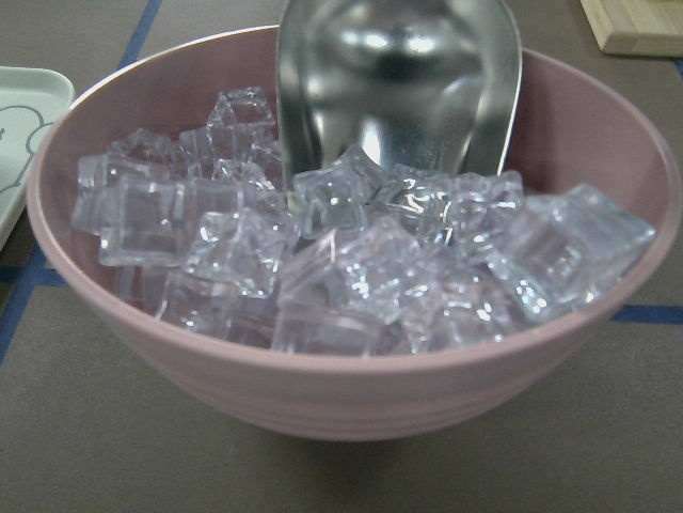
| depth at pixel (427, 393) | 11 centimetres. |
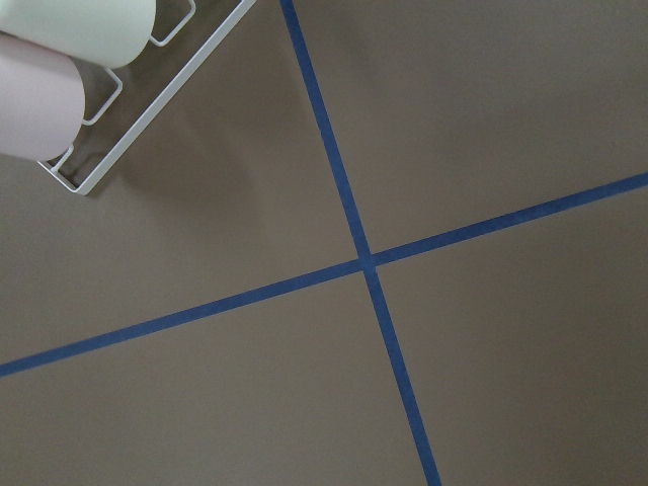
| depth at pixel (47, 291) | 38 centimetres. |
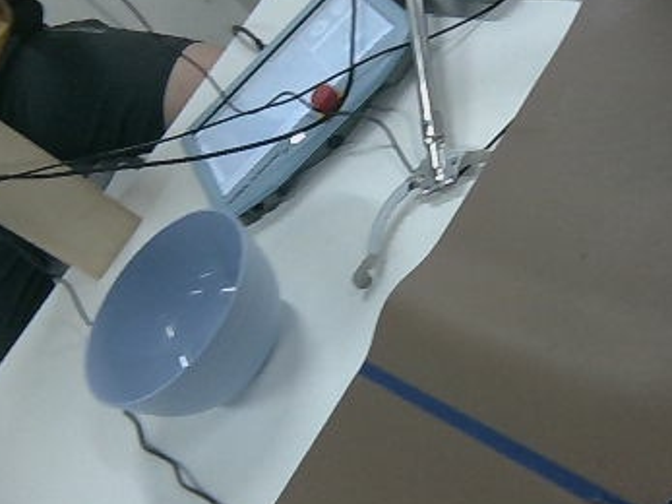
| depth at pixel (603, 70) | 59 centimetres. |
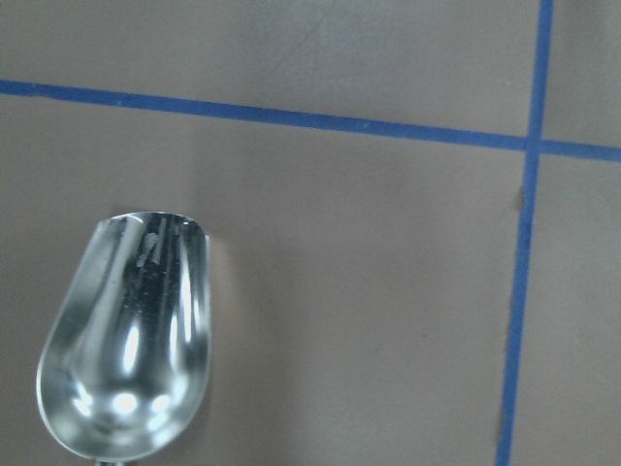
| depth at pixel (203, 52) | 31 centimetres. |
